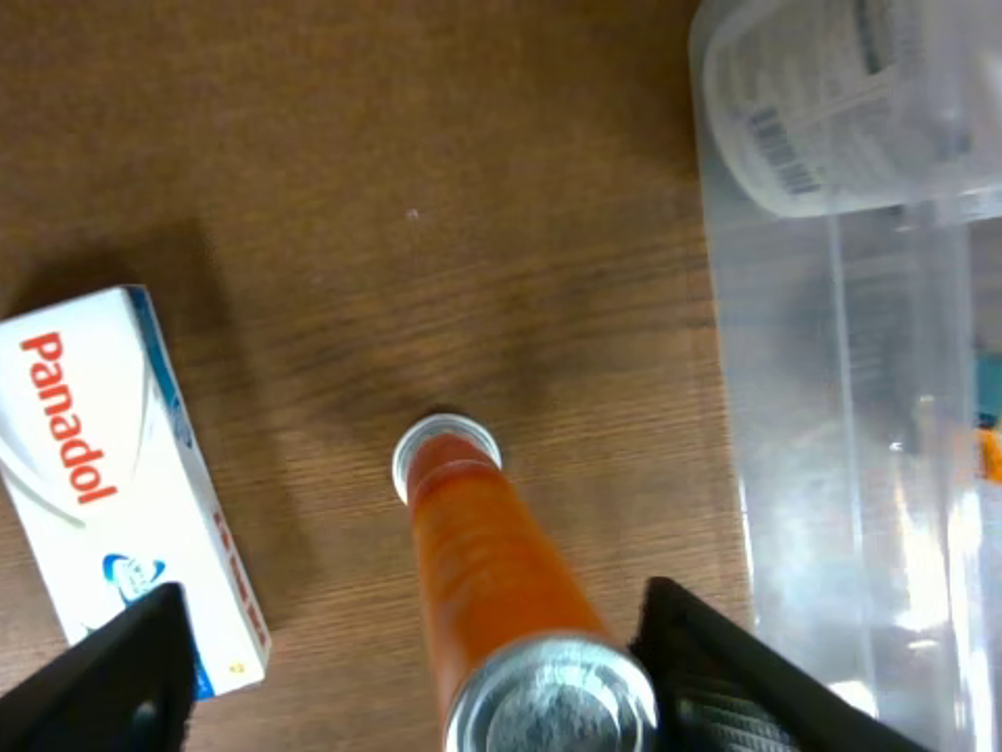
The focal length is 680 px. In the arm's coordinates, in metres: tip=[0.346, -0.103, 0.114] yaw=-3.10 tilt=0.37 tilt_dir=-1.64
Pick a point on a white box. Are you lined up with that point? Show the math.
White box: pixel (65, 374)
Spot straight below the gripper: (404, 464)
Offset right in the picture ≈ -0.092 m
Offset up in the picture ≈ 0.025 m
Picture right, in the arm's axes = (cos(yaw), sin(yaw)) = (cos(-3.10), sin(-3.10)) = (-0.999, -0.042)
Picture up, in the arm's axes = (-sin(yaw), cos(yaw)) = (0.042, -0.999)
Move = offset right × picture right + offset up × picture up = -0.092 × (-0.999, -0.042) + 0.025 × (0.042, -0.999) = (0.093, -0.021) m
New position = tip + move = (0.346, -0.103) + (0.093, -0.021) = (0.439, -0.124) m
Length of the move = √(0.093² + (-0.021)²) = 0.095 m
Lined up (within 0.02 m)? 0.095 ≥ 0.02, so no
